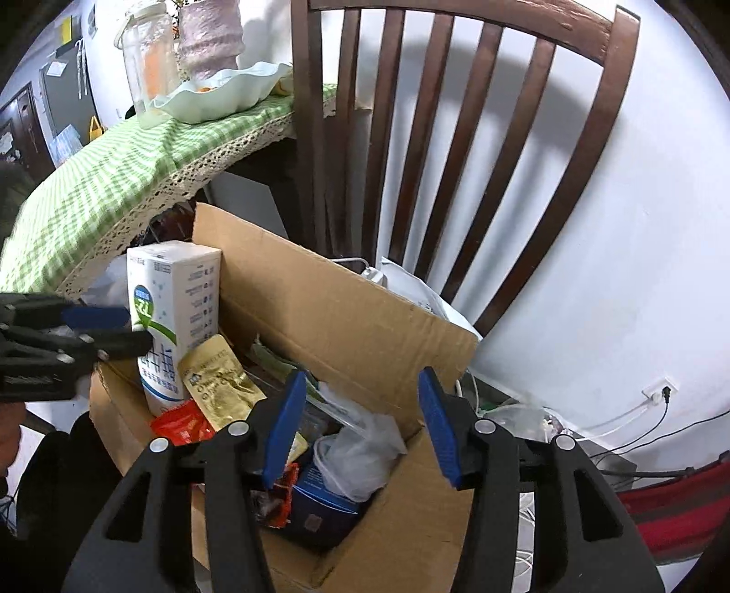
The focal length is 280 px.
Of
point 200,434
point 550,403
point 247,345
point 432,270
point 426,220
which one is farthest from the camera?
point 550,403

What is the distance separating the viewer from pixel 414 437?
20.4cm

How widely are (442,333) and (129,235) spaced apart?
1.030 feet

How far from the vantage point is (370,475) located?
196 mm

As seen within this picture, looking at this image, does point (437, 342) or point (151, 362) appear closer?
point (437, 342)

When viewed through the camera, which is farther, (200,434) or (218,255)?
(218,255)

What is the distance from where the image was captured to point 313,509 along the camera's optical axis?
0.616 feet

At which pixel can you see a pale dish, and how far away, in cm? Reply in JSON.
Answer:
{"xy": [224, 91], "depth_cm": 23.6}

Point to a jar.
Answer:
[146, 59]

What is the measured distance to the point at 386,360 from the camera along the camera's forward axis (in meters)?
0.197

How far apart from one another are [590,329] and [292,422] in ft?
1.874

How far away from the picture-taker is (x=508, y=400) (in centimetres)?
67.7

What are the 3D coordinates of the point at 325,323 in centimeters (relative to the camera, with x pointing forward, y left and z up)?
(21.1, 2.8, -1.6)

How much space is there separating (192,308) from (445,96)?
0.339 meters

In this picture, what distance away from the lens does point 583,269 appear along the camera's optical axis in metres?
0.359

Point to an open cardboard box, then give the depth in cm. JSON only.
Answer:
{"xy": [347, 310], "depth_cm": 19.8}

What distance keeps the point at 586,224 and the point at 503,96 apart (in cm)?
24.4

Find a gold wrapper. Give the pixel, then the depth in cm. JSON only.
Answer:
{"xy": [219, 383], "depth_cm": 22.3}

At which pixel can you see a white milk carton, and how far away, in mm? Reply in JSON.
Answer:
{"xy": [176, 315], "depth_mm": 196}

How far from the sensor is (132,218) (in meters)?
0.206

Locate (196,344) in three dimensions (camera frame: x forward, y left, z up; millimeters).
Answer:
(232, 159, -39)

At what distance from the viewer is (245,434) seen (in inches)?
2.74

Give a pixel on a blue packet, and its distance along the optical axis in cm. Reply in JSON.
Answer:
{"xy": [320, 497], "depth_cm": 19.2}
